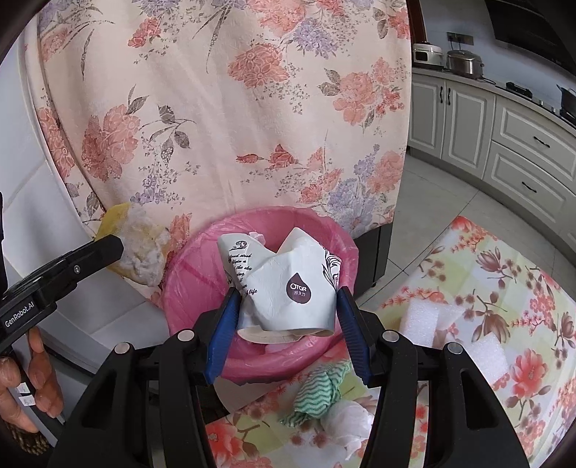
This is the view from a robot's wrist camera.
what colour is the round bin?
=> The round bin is pink.
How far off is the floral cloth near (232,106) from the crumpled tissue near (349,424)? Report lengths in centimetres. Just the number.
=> 40.0
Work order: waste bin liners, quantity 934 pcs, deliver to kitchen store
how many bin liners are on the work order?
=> The work order lists 934 pcs of bin liners.
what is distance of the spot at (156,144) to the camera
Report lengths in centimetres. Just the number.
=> 25.5
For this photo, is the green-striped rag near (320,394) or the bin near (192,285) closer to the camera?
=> green-striped rag
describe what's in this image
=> Black gripper fingers hold a crumpled white item with a brown round mark over a pink bin, with floral fabric, loose crumpled items and kitchen cabinets around it.
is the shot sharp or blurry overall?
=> Mostly sharp
